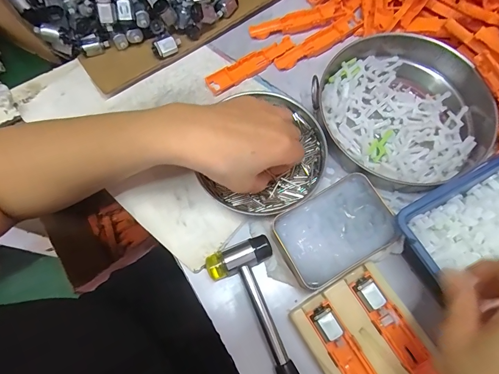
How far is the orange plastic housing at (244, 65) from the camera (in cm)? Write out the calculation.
Endpoints: (208, 87), (292, 42)
Physical size ~ 11.5 cm
Apparent size = sqrt((292 - 208)**2 + (87 - 42)**2) = 95 px
Focal length ~ 320 px
Depth = focal length * physical size / apparent size = 320 * 11.5 / 95 = 38.7 cm
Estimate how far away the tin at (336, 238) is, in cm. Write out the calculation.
Endpoints: (285, 260), (383, 201)
Physical size ~ 10.8 cm
Apparent size = sqrt((383 - 285)**2 + (260 - 201)**2) = 114 px
Depth = focal length * physical size / apparent size = 320 * 10.8 / 114 = 30.3 cm
